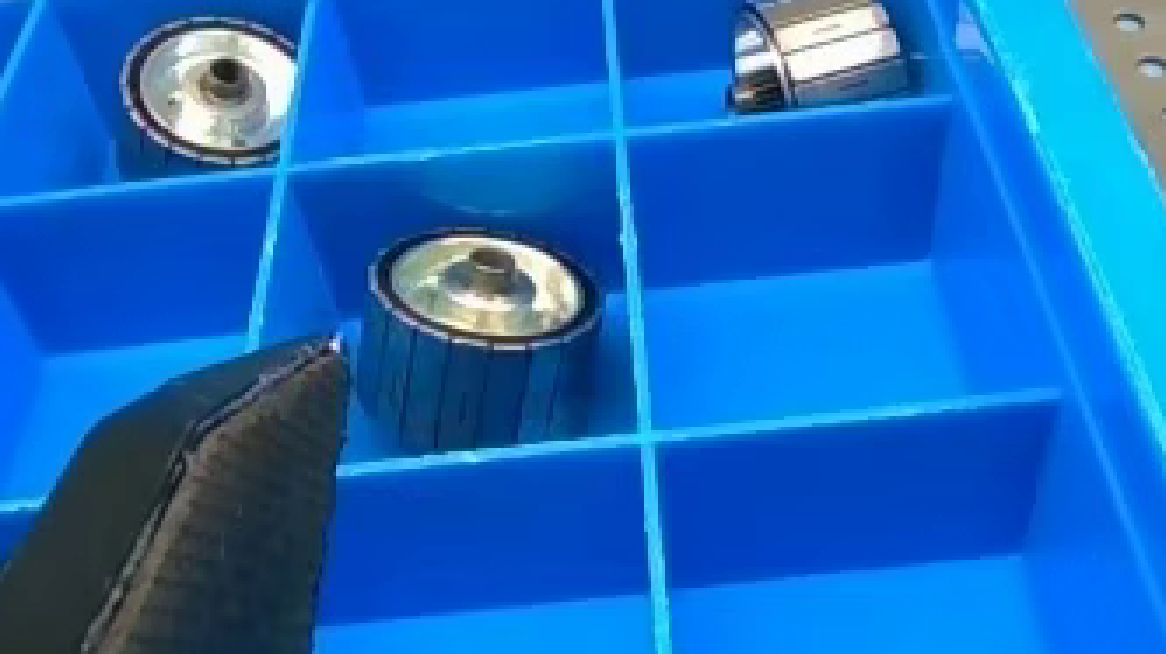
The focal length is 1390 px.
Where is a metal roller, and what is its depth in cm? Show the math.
Pixel: (477, 351)
Endpoints: (362, 340), (593, 340)
Size in pixels = 593 − 362 = 231 px
Physical size ≈ 3.4 cm
Distance from the camera = focal length × physical size ÷ size in pixels = 1390 × 3.4 ÷ 231 = 20.5 cm
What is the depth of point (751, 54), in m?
0.252
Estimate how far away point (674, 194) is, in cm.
22.8
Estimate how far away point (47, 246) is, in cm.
22.6
